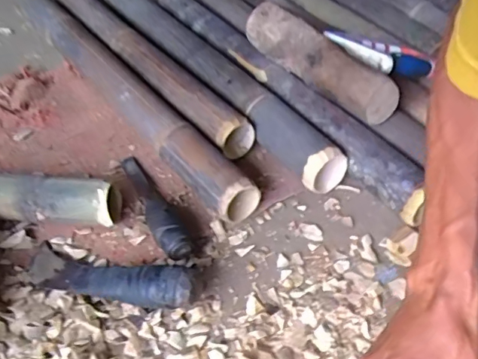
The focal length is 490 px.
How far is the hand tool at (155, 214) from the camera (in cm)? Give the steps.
Edge pixels: (126, 158), (185, 259)
Actual size parallel to the image plane ~ 14.4 cm
Apparent size = sqrt((185 - 126)**2 + (259 - 158)**2) = 117 px
Depth = focal length * actual size / apparent size = 490 * 14.4 / 117 = 60.3 cm
